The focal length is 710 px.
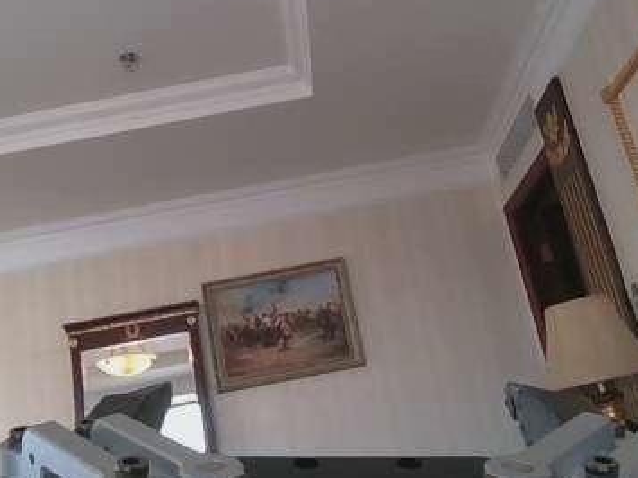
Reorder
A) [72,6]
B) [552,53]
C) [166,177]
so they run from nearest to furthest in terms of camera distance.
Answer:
[72,6], [552,53], [166,177]

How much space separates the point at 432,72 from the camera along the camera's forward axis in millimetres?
3167

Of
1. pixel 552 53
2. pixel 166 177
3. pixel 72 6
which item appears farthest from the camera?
pixel 166 177

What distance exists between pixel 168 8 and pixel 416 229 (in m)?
1.934

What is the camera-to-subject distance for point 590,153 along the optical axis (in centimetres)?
272.1

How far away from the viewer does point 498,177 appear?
394.8 cm

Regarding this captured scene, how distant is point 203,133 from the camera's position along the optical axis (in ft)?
10.810

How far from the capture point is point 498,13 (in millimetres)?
2810

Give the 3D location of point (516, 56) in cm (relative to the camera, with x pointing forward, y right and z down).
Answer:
(313.7, 87.9, -81.3)

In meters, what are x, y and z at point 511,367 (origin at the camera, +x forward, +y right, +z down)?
(3.700, 1.005, 0.671)

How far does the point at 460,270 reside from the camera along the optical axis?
3872 millimetres

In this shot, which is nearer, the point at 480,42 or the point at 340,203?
the point at 480,42

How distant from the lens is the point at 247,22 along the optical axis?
2.742m

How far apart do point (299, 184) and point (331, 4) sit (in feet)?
5.122

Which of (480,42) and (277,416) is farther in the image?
(277,416)

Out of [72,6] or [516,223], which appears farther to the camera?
[516,223]

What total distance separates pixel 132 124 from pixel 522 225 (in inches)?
81.02

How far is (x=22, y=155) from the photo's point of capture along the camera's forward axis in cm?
314.7

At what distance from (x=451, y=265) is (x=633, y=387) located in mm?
1364

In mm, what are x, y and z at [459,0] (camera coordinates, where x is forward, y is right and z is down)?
(2678, 533, -908)

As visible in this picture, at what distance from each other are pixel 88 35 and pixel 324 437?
224.1 centimetres

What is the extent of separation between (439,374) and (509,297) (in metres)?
0.573

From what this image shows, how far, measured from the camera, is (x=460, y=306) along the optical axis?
3813mm
